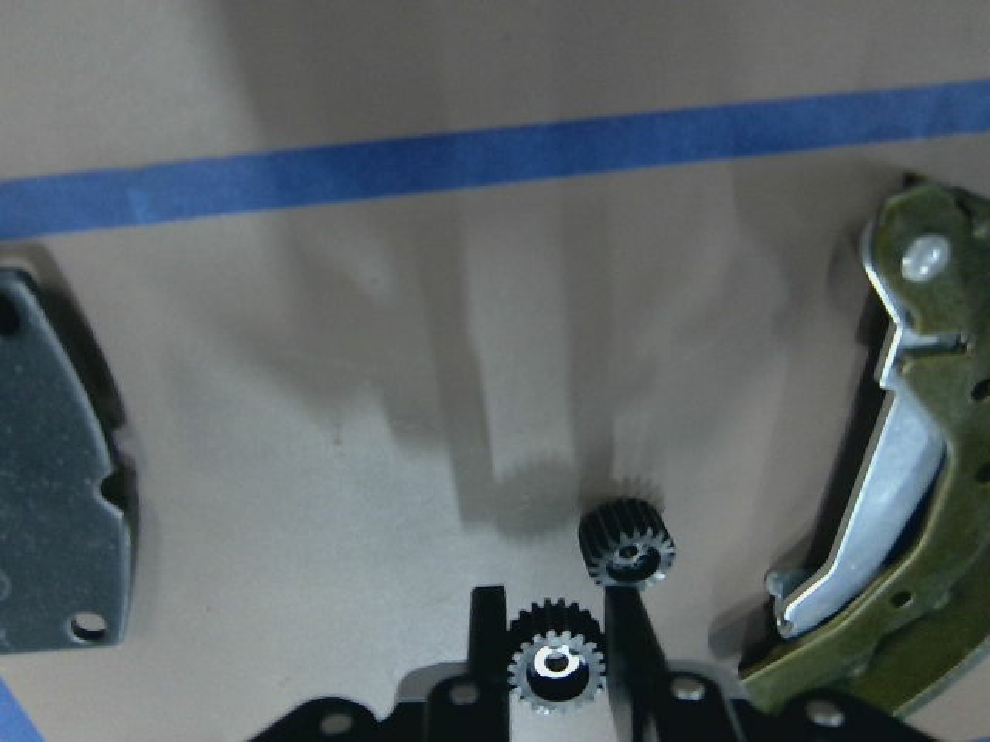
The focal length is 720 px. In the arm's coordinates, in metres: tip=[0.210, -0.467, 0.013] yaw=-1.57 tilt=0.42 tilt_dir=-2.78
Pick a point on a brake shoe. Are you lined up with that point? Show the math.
Brake shoe: at (913, 464)
Where the gripper would land: (554, 630)
Gap right in the image ≈ 0.086 m
Gap up in the image ≈ 0.028 m
Image right, in the arm's axes = (cos(yaw), sin(yaw)) = (cos(-1.57), sin(-1.57)) = (0.001, -1.000)
Image up, in the arm's axes = (-sin(yaw), cos(yaw)) = (1.000, 0.001)
Move = gap right × image right + gap up × image up = 0.086 × (0.001, -1.000) + 0.028 × (1.000, 0.001) = (0.028, -0.086) m
Target = tip + move = (0.210, -0.467) + (0.028, -0.086) = (0.238, -0.553) m
Distance to move = √(0.028² + (-0.086)²) = 0.090 m
Lined up (within 0.02 m)? 0.090 ≥ 0.02, so no
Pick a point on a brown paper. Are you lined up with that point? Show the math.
Brown paper: at (387, 308)
Where the gripper would land: (554, 630)
Gap right in the image ≈ -0.029 m
Gap up in the image ≈ 0.073 m
Image right, in the arm's axes = (cos(yaw), sin(yaw)) = (cos(-1.57), sin(-1.57)) = (0.001, -1.000)
Image up, in the arm's axes = (-sin(yaw), cos(yaw)) = (1.000, 0.001)
Move = gap right × image right + gap up × image up = -0.029 × (0.001, -1.000) + 0.073 × (1.000, 0.001) = (0.073, 0.029) m
Target = tip + move = (0.210, -0.467) + (0.073, 0.029) = (0.283, -0.438) m
Distance to move = √(0.073² + 0.029²) = 0.079 m
Lined up (within 0.02 m)? 0.079 ≥ 0.02, so no
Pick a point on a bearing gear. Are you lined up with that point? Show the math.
Bearing gear: at (553, 668)
Where the gripper would land: (554, 630)
Gap right in the image ≈ -0.002 m
Gap up in the image ≈ -0.004 m
Image right, in the arm's axes = (cos(yaw), sin(yaw)) = (cos(-1.57), sin(-1.57)) = (0.001, -1.000)
Image up, in the arm's axes = (-sin(yaw), cos(yaw)) = (1.000, 0.001)
Move = gap right × image right + gap up × image up = -0.002 × (0.001, -1.000) + (-0.004) × (1.000, 0.001) = (-0.004, 0.002) m
Target = tip + move = (0.210, -0.467) + (-0.004, 0.002) = (0.206, -0.465) m
Distance to move = √((-0.004)² + 0.002²) = 0.004 m
Lined up (within 0.02 m)? 0.004 < 0.02, so yes
